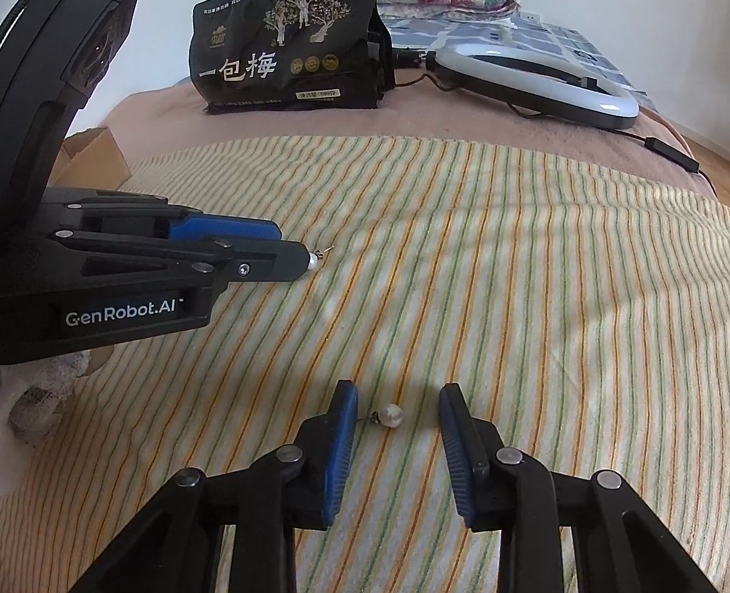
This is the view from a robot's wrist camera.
Depth of the spot at pixel [430, 318] from the viewer? In millimeters, please. Just the number. Answer: 144
How far away from the viewer does the spot at pixel [394, 115] sit? In millimeters, please. Just the number. Answer: 274
How far is the spot at pixel [430, 318] away from the spot at pixel [366, 511]? In millimeters, please. Just the number. Answer: 83
Looking at this photo, what's the depth of the spot at pixel [536, 45]? In millimeters, please. Just the number. Answer: 555
The spot at pixel [430, 582] and the spot at pixel [282, 372]: distance? In millimeters, please. Just the number. Answer: 101
In terms of distance from the camera, does the spot at pixel [282, 372] exceed the spot at pixel [430, 582]? Write 1 for yes and 0 for no. Answer: 1
Calculate the distance from the spot at pixel [408, 34] to the spot at pixel [536, 45]. In millimeters, please. Just the number. Answer: 301
